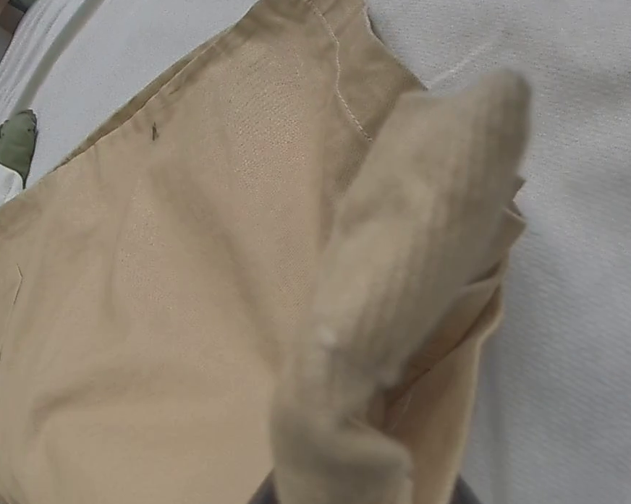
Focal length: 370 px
measured depth of the point at (x=229, y=87) (centimeters): 16.1
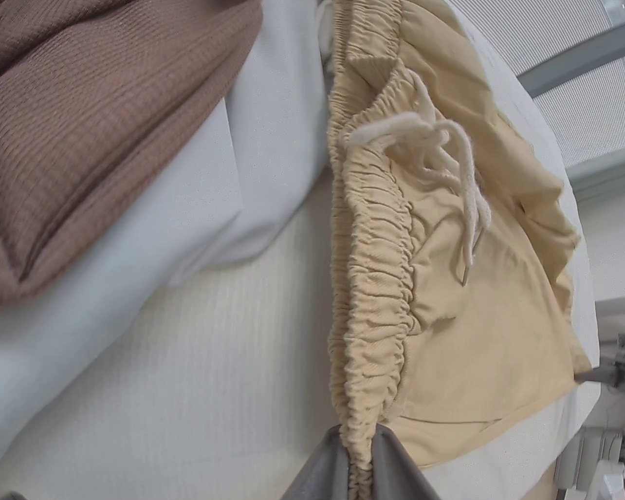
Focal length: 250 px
measured depth of the point at (x=235, y=101) (centimeters): 9.0
